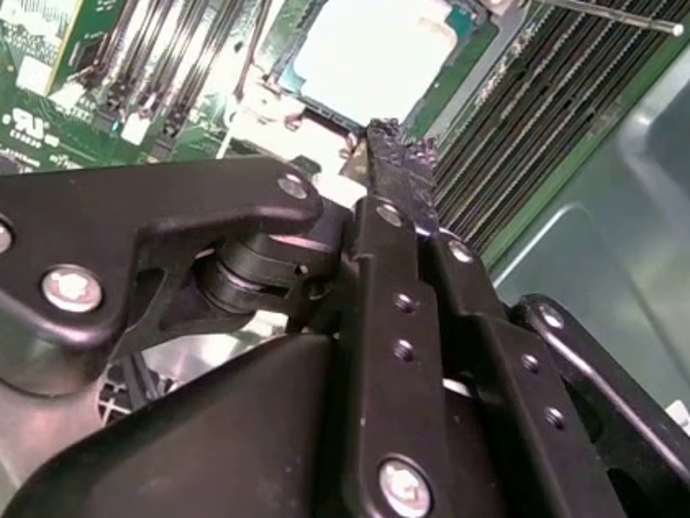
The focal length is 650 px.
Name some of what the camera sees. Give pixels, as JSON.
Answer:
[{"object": "thin wire locking lever", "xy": [595, 4]}]

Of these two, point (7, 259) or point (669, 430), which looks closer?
point (7, 259)

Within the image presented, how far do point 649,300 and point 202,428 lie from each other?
0.526 feet

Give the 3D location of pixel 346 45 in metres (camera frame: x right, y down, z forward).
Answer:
(0.001, -0.069, 0.206)

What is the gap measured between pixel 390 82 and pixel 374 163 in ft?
0.244

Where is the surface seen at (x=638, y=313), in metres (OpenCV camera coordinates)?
(0.085, 0.016, 0.192)

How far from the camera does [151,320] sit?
0.327 ft

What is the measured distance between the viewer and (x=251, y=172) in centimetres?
11.0

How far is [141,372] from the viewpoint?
24.5cm

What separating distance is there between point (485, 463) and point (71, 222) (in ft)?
0.194

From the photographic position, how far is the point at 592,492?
0.249 feet

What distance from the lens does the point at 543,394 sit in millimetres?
91

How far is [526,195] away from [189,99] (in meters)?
0.129

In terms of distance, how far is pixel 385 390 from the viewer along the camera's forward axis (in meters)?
0.075

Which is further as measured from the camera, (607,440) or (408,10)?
(408,10)

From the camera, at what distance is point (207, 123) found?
0.230 meters

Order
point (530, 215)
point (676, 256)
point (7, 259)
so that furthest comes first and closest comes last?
point (530, 215)
point (676, 256)
point (7, 259)

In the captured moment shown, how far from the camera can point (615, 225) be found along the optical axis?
216 millimetres
